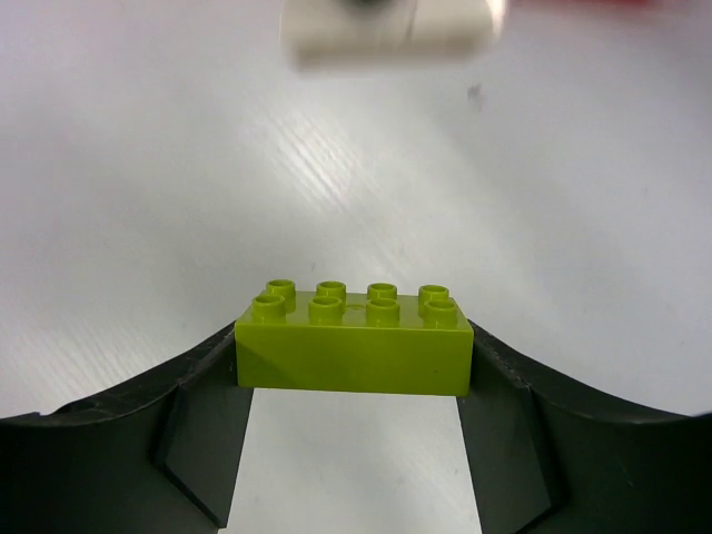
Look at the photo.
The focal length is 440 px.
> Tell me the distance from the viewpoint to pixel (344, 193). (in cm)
Approximately 30.5 cm.
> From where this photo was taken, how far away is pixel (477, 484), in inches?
Somewhere near 4.5 in.
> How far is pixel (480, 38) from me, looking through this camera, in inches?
Its depth is about 13.3 in.
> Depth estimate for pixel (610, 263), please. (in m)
It's roughly 0.300 m from the lens.
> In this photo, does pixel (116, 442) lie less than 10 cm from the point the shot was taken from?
yes
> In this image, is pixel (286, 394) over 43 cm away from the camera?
no
